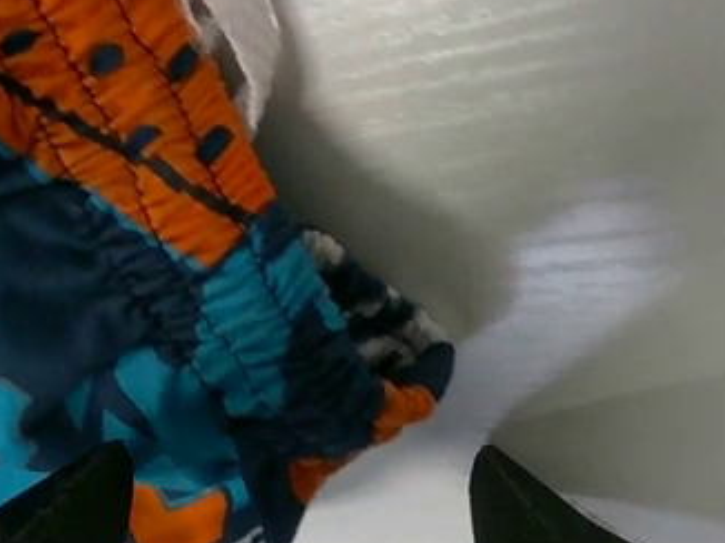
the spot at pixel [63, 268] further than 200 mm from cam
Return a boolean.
False
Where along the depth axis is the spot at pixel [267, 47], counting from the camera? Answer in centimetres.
12.1 cm.
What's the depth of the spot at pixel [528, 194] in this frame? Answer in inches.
4.5 in.
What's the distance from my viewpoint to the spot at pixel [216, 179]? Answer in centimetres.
12.1 cm.
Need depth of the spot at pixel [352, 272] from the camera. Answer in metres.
0.132 m.
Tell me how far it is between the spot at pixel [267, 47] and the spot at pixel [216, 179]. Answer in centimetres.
1.9 cm.
